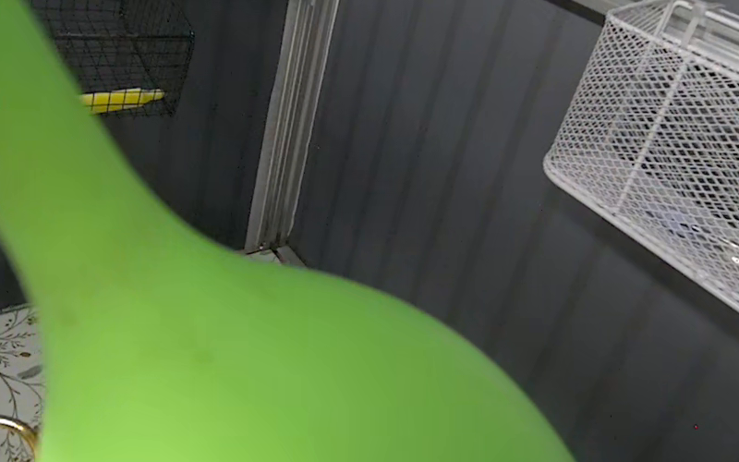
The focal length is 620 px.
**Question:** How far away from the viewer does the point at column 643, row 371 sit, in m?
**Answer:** About 0.538 meters

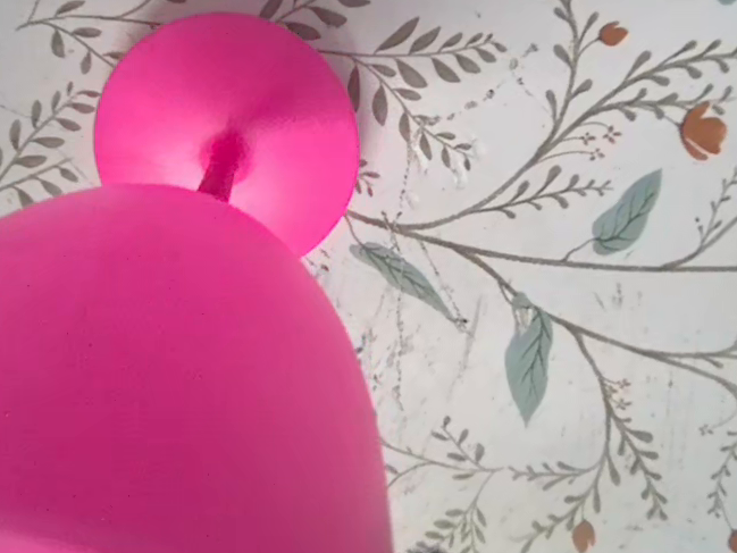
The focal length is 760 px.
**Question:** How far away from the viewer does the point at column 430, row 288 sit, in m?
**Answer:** About 0.244 meters

